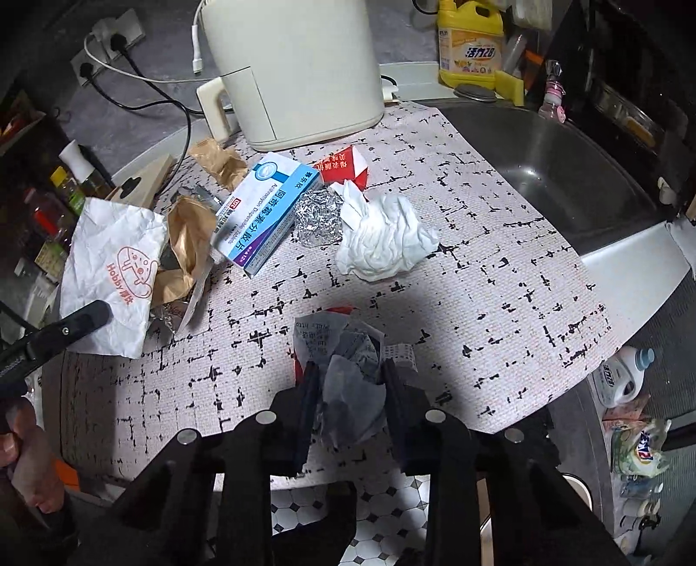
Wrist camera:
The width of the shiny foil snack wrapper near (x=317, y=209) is 3.4 cm.
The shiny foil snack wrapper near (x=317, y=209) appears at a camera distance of 20.1 cm.
